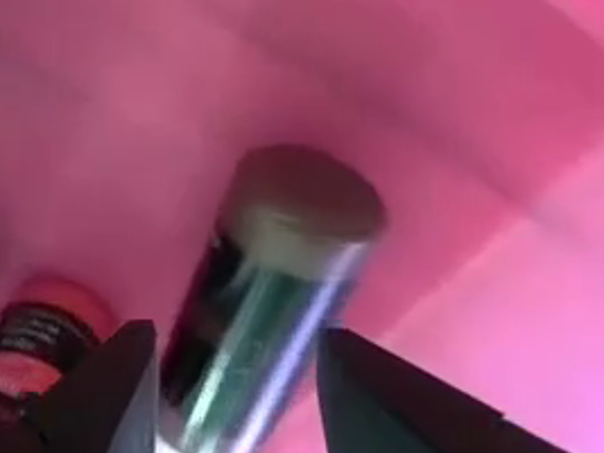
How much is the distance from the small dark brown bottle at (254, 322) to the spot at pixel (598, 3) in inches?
around 3.6 inches

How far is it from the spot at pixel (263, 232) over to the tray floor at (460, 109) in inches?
around 2.0 inches

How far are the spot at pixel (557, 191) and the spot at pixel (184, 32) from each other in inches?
around 3.5 inches

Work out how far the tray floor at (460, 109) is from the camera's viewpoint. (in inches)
around 6.4 inches

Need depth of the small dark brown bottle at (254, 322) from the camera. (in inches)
around 6.2 inches

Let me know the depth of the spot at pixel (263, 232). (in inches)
around 5.9 inches

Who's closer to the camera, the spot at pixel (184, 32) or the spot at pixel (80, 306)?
the spot at pixel (184, 32)

